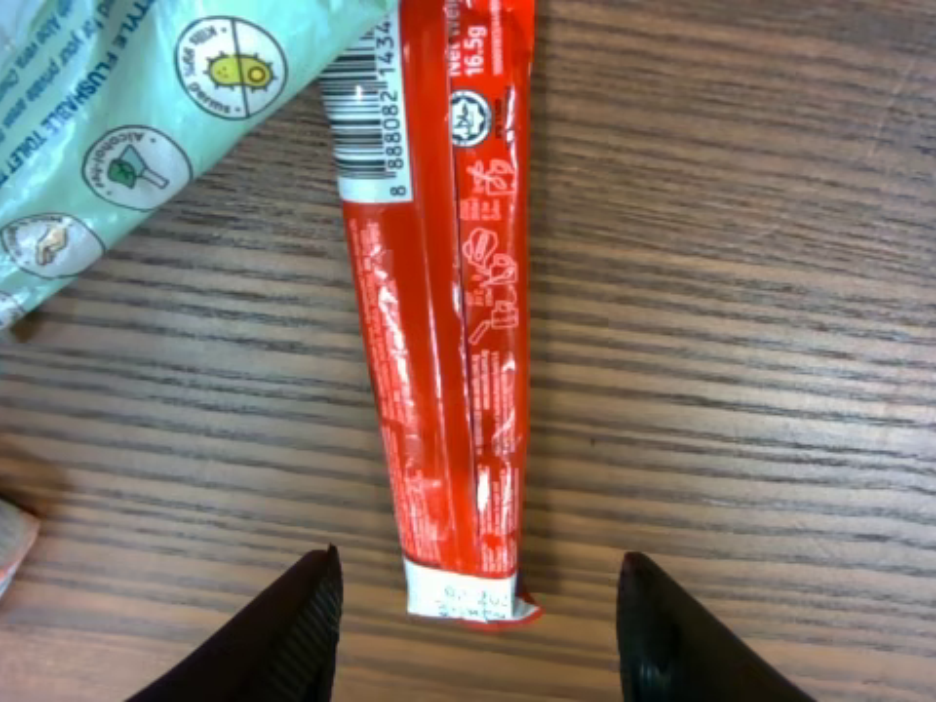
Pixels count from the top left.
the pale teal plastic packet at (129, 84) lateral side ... left
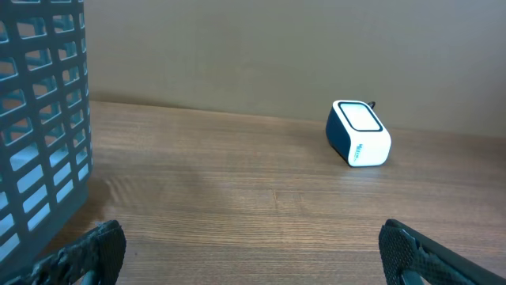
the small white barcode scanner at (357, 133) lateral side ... right
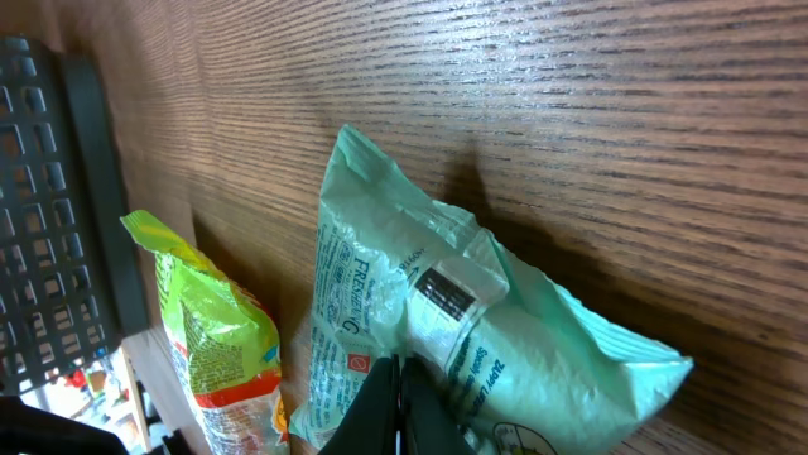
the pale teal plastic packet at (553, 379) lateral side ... right
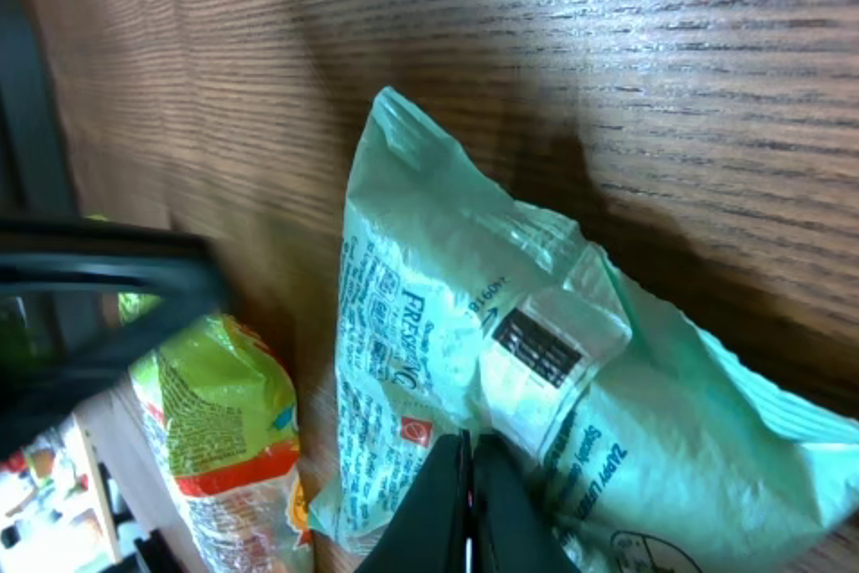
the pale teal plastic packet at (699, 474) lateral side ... right
